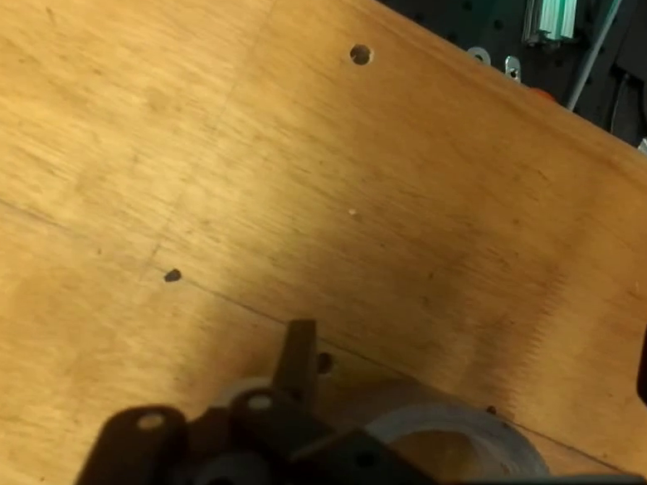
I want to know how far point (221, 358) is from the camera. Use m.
0.244 m or so.

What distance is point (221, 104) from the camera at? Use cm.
I'd say 25.1 cm.

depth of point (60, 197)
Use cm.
The camera is 23.9 cm from point (60, 197).

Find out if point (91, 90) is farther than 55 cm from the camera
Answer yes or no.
no

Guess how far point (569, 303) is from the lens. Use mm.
I'd say 272 mm.

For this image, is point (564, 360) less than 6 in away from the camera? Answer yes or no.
no

